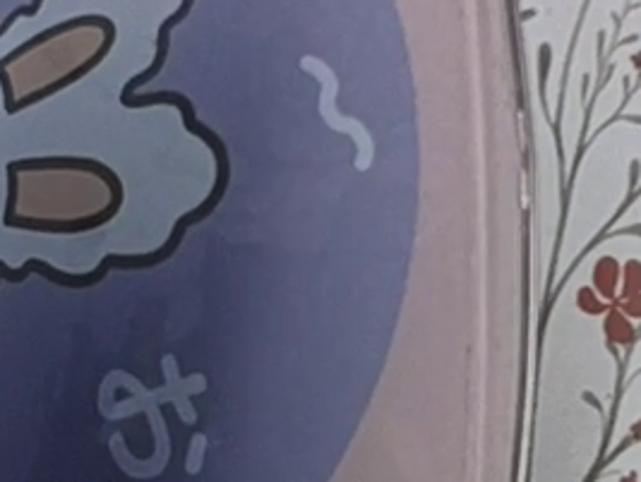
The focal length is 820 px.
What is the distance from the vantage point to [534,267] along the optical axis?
0.153 metres

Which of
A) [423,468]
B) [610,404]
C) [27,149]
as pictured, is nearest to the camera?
[423,468]

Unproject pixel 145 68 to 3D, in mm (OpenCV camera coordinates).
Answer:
(-25, -25, 112)

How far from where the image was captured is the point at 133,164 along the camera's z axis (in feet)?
0.362

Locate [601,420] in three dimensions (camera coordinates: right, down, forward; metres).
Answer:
(0.052, 0.033, 0.143)

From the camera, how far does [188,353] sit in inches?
4.06

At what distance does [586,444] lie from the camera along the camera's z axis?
143 mm

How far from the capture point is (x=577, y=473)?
14.2cm

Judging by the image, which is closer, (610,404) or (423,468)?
(423,468)

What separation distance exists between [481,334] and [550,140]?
7.4 centimetres

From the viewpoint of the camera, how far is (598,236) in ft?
0.493

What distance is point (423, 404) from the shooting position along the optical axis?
9.4 centimetres

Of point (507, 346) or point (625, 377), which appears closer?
point (507, 346)

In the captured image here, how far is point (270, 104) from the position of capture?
0.349 ft

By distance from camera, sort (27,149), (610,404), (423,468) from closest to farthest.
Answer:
1. (423,468)
2. (27,149)
3. (610,404)

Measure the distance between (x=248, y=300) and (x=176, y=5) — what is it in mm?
44

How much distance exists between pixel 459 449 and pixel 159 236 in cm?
4.7

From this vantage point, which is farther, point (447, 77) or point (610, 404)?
point (610, 404)

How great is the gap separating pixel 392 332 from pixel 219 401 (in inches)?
0.92

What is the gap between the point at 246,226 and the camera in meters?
0.104

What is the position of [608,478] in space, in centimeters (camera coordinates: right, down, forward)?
(5.4, 4.3, 14.0)

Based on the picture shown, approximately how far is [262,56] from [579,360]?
8.3 centimetres

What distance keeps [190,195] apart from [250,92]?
0.63 inches
